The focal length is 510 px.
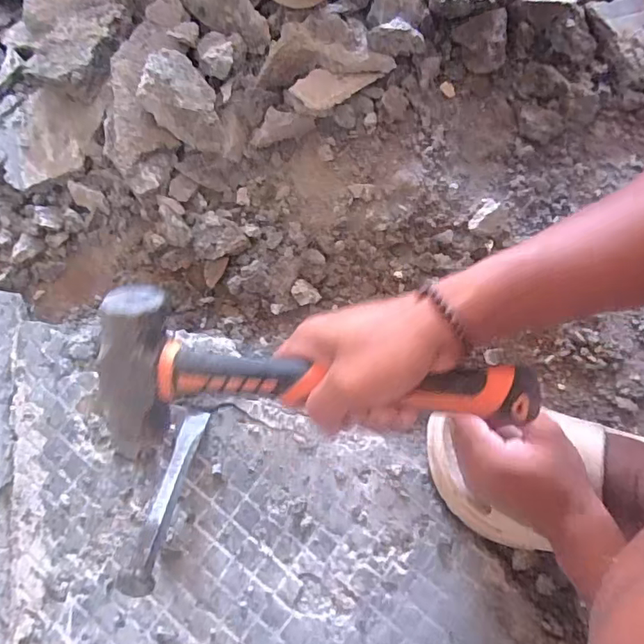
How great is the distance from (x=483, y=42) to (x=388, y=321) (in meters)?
0.39

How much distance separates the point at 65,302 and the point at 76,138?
18.7 cm

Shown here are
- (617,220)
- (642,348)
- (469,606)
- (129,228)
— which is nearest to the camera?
(617,220)

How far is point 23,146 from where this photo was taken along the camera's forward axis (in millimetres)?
548

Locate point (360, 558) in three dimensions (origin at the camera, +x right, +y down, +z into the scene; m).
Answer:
(0.035, 0.203, 0.478)

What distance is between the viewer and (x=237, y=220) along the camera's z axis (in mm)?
552

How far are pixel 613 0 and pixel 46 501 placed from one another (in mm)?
786

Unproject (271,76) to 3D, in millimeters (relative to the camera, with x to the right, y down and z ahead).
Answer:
(-55, -271, 529)

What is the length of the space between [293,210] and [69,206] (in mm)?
248

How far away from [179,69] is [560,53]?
424 mm

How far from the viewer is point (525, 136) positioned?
54.1 cm

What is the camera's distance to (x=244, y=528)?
19.22 inches

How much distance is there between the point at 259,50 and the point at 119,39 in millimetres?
156

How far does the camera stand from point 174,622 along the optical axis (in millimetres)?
478

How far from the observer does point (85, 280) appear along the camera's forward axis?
563 millimetres

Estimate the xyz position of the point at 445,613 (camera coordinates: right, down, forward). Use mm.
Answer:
(105, 240, 463)

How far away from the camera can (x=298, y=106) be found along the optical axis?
519 mm

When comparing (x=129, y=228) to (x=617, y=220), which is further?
(x=129, y=228)

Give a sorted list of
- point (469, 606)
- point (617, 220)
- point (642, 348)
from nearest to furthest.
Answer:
point (617, 220) → point (469, 606) → point (642, 348)

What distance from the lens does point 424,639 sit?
467 millimetres

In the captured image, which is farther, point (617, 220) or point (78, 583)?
point (78, 583)

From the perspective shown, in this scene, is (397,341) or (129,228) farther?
(129,228)

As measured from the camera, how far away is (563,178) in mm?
541
